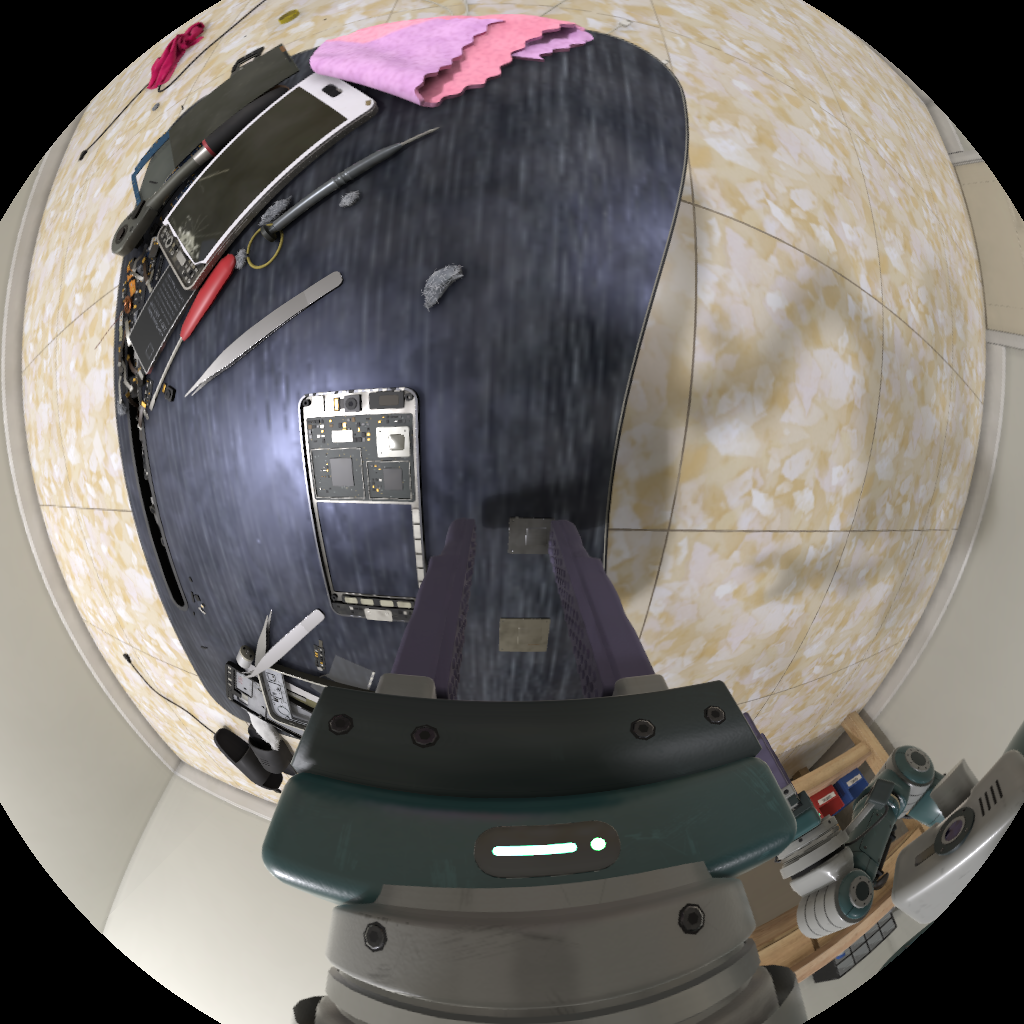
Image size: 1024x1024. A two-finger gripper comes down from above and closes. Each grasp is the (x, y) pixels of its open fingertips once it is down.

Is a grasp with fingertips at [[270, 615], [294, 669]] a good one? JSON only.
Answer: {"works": false, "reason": "blocked"}

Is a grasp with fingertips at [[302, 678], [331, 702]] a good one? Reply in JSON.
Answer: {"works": false, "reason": "misses"}

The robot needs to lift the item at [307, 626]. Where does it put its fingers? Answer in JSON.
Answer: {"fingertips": [[270, 627], [301, 656]]}

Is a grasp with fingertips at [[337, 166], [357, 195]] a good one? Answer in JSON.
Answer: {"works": true}

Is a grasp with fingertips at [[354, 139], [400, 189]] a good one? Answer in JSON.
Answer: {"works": true}

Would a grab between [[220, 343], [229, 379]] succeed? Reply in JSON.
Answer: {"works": true}

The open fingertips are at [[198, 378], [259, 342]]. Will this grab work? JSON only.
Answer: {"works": false, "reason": "slips"}

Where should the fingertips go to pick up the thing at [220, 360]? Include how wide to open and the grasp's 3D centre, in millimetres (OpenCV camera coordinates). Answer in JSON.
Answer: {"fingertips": [[229, 328], [245, 375]], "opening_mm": 32, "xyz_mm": [-154, -90, 143]}

